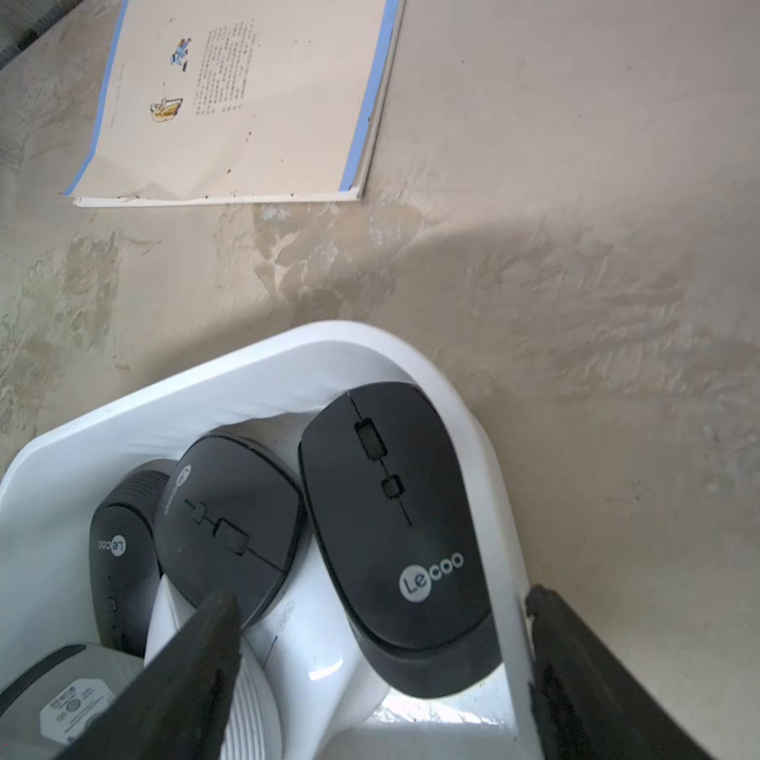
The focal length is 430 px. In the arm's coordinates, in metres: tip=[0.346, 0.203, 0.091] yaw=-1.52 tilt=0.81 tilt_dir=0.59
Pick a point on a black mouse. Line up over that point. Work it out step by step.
Black mouse: pixel (392, 526)
Going straight down, the gripper lands at: (436, 588)
Offset right in the image ≈ -0.013 m
Offset up in the image ≈ 0.015 m
Image right, in the arm's axes = (cos(yaw), sin(yaw)) = (cos(-1.52), sin(-1.52)) = (0.051, -0.999)
Image up, in the arm's axes = (-sin(yaw), cos(yaw)) = (0.999, 0.051)
Move = offset right × image right + offset up × image up = -0.013 × (0.051, -0.999) + 0.015 × (0.999, 0.051) = (0.014, 0.014) m
Goal = tip + move = (0.346, 0.203) + (0.014, 0.014) = (0.360, 0.217) m
Distance to move = √(0.014² + 0.014²) = 0.01980 m
Lined up already (within 0.02 m)? 0.01980 < 0.02, so yes
